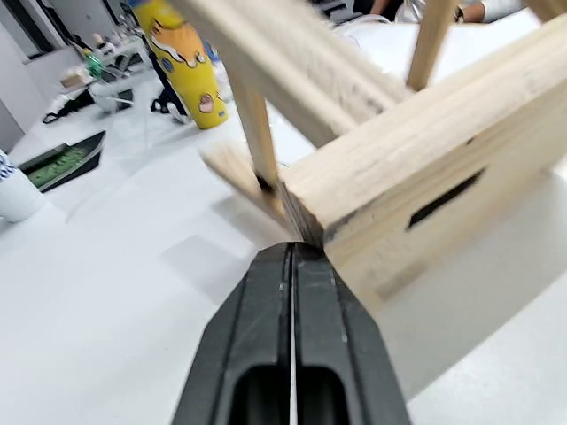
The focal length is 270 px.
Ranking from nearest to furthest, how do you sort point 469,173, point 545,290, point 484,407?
point 469,173, point 484,407, point 545,290

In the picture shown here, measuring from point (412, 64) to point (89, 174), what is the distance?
0.583m

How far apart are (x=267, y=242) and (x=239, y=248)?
29 mm

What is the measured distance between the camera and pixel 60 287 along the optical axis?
29.3cm

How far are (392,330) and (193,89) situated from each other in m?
0.505

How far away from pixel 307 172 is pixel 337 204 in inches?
0.59

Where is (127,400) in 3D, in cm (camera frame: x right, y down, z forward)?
(-11.1, 11.6, 18.4)

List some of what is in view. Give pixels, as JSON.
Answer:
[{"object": "thin crossbar", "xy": [257, 132]}]

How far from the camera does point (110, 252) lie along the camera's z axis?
316mm

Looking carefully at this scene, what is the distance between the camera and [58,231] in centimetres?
39.0

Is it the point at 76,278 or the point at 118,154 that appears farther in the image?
the point at 118,154

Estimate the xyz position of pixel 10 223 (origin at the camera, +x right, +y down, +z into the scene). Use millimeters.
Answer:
(-487, -15, 463)

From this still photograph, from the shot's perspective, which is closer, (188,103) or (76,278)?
(76,278)

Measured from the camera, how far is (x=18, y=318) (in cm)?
27.5

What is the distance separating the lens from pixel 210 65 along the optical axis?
49.3cm

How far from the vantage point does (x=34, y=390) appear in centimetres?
20.8

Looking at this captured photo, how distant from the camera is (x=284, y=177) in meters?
0.083

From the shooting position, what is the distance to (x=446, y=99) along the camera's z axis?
9.3 centimetres
